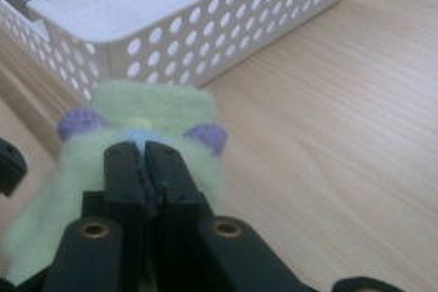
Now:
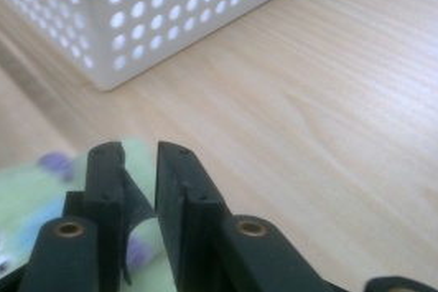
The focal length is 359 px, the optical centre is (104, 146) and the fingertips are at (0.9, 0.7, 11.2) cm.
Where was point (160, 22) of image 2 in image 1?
[173, 68]
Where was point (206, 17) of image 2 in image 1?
[216, 60]
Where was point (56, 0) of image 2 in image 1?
[71, 47]
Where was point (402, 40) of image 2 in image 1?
[408, 85]
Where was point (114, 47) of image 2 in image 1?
[129, 93]
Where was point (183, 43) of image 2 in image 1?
[193, 85]
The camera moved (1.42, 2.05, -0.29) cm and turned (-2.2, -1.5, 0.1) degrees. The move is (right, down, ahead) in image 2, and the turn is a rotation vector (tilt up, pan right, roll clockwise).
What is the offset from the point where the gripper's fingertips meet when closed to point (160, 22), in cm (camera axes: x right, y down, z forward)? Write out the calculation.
Match in image 1: (173, 68)
Lens distortion: small
Corrected for the turn = (173, 68) rotated by (2.2, 1.5, -0.1) degrees = (183, 53)
Shift in y = 53 - 22 = 31 px
Pixels from centre = 53 - 146 = -93 px
Depth = (focal length × move down - pixels from centre × move ahead) / shift = (359 × 2.05 - (-93) × (-0.29)) / 31 = (735.95 - 26.97) / 31 = 708.98 / 31 = 22.9 cm
Right of the camera = (x - centre x) × depth / focal length = (160 - 104) × 22.9 / 359 = 3.6 cm
Down from the camera = (y - centre y) × depth / focal length = (22 - 146) × 22.9 / 359 = -7.9 cm
From the fingertips = (right, down, depth) - fingertips = (3.6, -7.9, 22.9) - (0.9, 0.7, 11.2) = (2.7, -8.6, 11.7) cm
Between the fingers? no
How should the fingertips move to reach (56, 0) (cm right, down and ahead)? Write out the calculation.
Match in image 1: (71, 47)
Lens distortion: small
Corrected for the turn = (71, 47) rotated by (2.2, 1.5, -0.1) degrees = (80, 32)
Shift in y = 32 - 0 = 32 px
Pixels from centre = 32 - 146 = -114 px
Depth = (focal length × move down - pixels from centre × move ahead) / shift = (359 × 2.05 - (-114) × (-0.29)) / 32 = (735.95 - 33.06) / 32 = 702.89 / 32 = 22.0 cm
Right of the camera = (x - centre x) × depth / focal length = (56 - 104) × 22.0 / 359 = -2.9 cm
Down from the camera = (y - centre y) × depth / focal length = (0 - 146) × 22.0 / 359 = -8.9 cm
From the fingertips = (right, down, depth) - fingertips = (-2.9, -8.9, 22.0) - (0.9, 0.7, 11.2) = (-3.8, -9.6, 10.8) cm
Between the fingers? no
